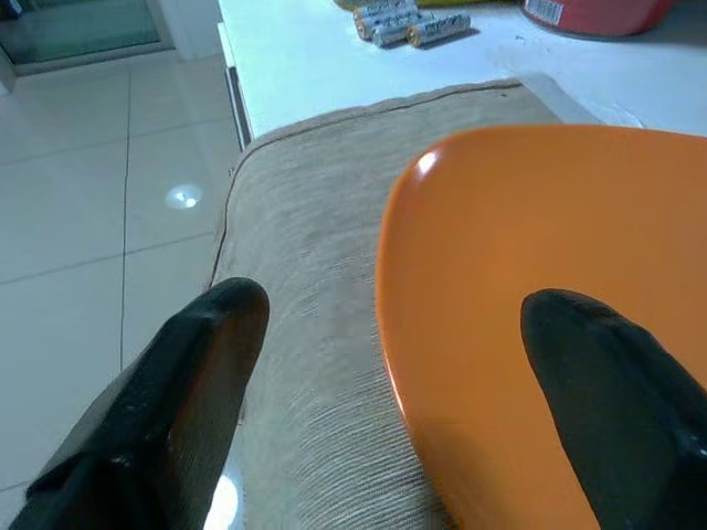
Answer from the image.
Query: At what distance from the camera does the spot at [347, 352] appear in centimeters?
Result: 16.4 centimetres
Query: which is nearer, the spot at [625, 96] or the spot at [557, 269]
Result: the spot at [557, 269]
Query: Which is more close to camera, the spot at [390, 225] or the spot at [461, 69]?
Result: the spot at [390, 225]
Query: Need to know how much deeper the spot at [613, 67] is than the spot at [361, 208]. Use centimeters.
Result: 8.2 centimetres
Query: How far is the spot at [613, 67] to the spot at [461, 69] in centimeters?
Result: 10.1 centimetres
